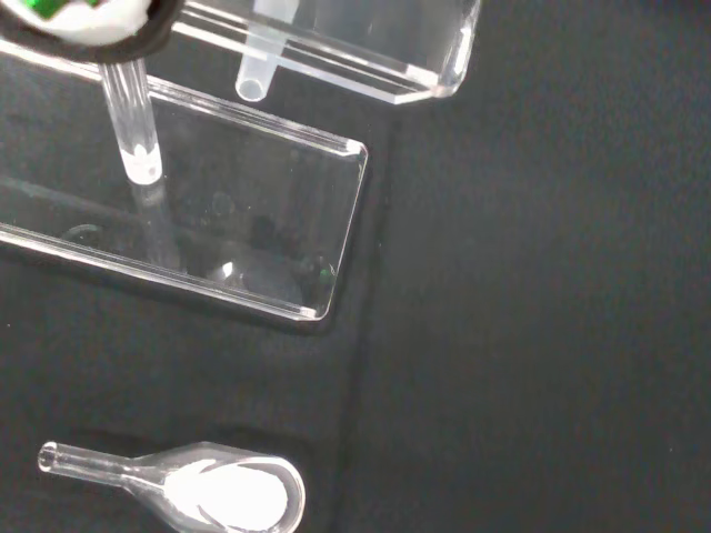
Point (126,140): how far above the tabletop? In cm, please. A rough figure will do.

5 centimetres

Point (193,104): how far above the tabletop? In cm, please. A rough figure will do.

0 centimetres

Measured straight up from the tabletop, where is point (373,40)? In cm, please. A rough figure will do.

18 centimetres

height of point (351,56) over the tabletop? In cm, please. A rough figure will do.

18 centimetres

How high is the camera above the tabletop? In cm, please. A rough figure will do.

31 centimetres

